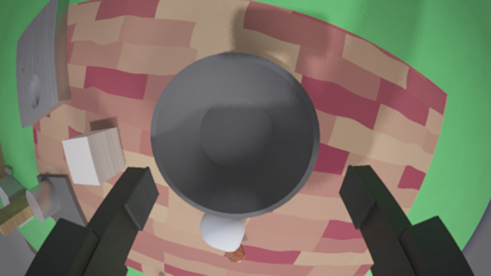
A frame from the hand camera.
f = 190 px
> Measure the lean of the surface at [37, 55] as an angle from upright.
approximately 90 degrees
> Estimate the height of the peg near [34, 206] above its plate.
approximately 3.9 cm
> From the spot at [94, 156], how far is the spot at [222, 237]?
approximately 11.8 cm
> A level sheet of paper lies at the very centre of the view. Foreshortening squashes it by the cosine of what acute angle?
approximately 13 degrees
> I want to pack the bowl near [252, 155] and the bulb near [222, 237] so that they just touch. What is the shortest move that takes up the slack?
approximately 1.1 cm
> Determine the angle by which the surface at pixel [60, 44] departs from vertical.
approximately 0 degrees
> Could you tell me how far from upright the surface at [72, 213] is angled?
approximately 90 degrees
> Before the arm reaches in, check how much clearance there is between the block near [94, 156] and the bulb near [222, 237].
approximately 8.6 cm
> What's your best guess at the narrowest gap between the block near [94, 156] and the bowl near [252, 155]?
approximately 5.8 cm
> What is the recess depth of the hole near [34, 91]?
approximately 1.1 cm
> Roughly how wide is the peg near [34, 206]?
approximately 4.8 cm
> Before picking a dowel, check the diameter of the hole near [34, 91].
approximately 4.2 cm
